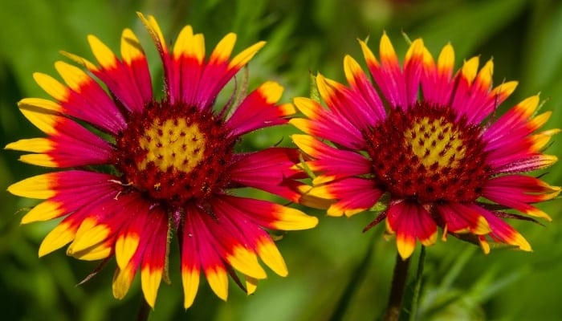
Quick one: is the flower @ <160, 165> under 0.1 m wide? Yep.
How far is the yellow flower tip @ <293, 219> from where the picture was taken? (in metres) About 0.232 m.
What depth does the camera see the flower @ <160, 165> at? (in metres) About 0.240 m.
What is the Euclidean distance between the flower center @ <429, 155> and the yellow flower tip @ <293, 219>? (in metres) About 0.035 m.
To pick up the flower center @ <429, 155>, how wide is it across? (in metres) About 0.027 m.
